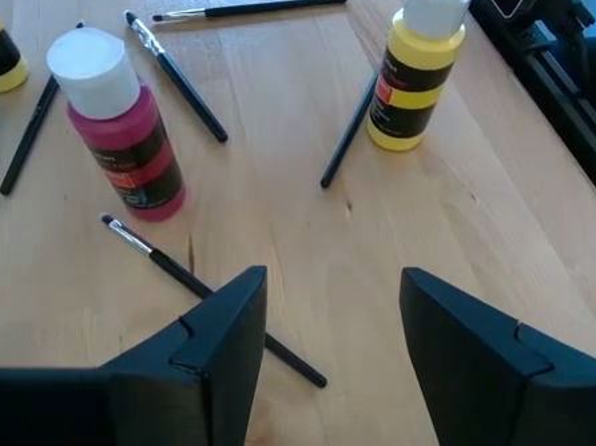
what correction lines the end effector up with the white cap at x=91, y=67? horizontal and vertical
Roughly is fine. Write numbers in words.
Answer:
left eighty millimetres; up fifty-one millimetres
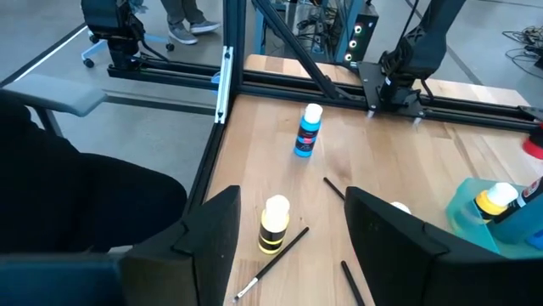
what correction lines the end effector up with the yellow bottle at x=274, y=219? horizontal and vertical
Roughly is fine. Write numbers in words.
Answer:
left six millimetres; down one hundred twenty-eight millimetres
